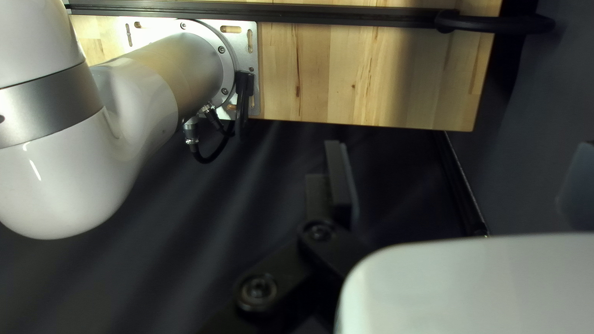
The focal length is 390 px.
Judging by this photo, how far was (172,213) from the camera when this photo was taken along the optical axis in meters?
0.70

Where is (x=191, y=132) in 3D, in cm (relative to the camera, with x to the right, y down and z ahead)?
(-15.0, -4.9, 55.3)

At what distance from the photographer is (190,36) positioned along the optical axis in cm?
46.8

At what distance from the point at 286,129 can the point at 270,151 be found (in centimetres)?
12.8

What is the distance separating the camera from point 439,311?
0.07m

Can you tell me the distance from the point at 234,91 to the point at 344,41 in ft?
0.53

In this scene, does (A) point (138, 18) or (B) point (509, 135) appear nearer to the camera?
(A) point (138, 18)

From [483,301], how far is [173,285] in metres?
0.56

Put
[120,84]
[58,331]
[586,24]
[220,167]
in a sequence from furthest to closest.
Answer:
[220,167]
[58,331]
[586,24]
[120,84]

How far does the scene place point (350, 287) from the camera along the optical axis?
0.07 m

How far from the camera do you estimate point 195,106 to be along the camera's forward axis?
44.5 centimetres

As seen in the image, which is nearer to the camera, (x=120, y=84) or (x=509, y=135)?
(x=120, y=84)

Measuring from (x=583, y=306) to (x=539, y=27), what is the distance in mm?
434

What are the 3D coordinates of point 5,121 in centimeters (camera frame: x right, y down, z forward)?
(-18.3, -2.9, 24.4)

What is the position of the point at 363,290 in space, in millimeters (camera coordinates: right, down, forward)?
(12, 23, 72)

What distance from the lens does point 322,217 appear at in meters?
0.11

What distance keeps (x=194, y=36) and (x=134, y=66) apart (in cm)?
13.3

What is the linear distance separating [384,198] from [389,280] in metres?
0.69

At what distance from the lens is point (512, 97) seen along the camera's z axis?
0.57 metres

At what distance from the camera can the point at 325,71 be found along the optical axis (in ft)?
1.66

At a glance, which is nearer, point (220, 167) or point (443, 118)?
point (443, 118)

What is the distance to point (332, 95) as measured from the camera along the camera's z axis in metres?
0.52

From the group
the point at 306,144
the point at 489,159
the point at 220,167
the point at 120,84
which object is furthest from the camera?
the point at 306,144
